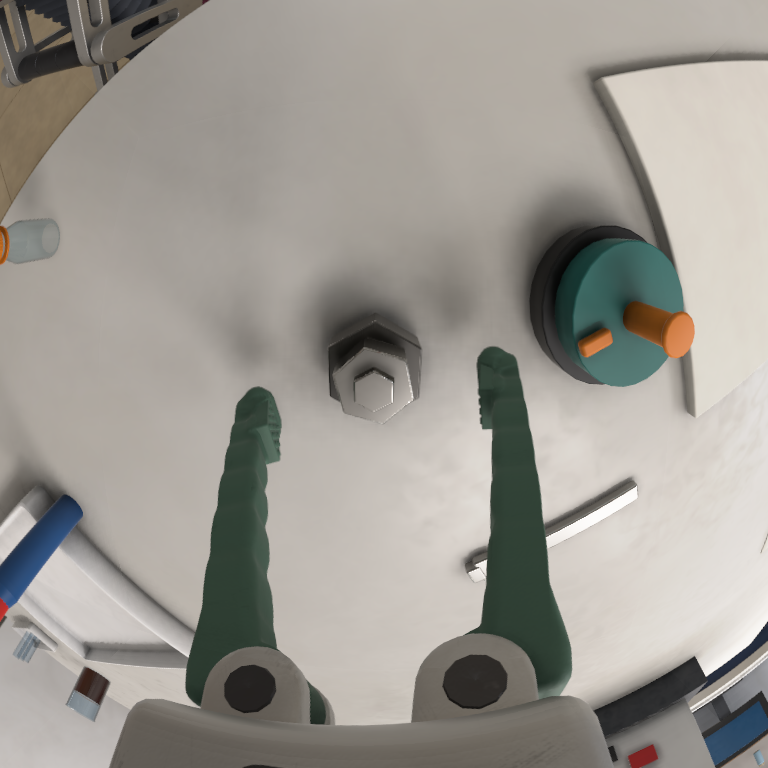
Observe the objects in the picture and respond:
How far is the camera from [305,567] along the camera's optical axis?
0.261m

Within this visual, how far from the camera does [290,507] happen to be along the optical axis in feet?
0.773

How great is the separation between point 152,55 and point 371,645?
1.717 ft

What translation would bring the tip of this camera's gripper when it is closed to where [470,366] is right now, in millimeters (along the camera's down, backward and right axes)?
(-12, -25, 52)

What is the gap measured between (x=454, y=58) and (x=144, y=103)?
17.6 centimetres

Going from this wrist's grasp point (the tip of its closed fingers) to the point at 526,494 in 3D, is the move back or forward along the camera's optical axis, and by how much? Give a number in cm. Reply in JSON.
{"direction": "back", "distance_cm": 9.6}

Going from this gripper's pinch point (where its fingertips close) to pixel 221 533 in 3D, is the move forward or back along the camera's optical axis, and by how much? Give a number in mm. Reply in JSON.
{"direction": "back", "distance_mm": 92}

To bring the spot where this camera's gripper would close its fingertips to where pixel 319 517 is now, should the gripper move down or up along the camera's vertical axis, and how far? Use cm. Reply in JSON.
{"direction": "down", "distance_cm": 9.0}

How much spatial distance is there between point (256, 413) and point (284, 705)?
0.122 meters

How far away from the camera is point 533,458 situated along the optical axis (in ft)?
0.297

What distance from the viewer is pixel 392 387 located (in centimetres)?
15.4

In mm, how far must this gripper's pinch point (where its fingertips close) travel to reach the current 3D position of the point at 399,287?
54

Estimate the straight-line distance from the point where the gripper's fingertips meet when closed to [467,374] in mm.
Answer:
58

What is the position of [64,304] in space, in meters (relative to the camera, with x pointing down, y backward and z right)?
(-0.055, -0.177, -0.219)

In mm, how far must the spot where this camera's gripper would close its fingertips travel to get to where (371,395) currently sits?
19

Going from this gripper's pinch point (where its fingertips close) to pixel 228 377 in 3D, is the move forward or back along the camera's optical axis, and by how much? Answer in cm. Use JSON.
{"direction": "forward", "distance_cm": 2.6}

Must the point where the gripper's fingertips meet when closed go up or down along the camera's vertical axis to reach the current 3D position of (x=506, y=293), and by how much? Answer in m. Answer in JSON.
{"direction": "up", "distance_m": 0.051}

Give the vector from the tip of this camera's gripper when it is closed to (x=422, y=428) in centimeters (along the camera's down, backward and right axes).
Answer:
(2.4, -3.9, 2.7)

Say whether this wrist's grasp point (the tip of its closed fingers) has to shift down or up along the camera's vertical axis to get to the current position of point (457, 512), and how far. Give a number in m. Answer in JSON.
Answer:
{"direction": "down", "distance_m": 0.087}

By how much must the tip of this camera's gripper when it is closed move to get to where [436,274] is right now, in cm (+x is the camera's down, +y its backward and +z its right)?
(-5.9, -0.6, 3.1)
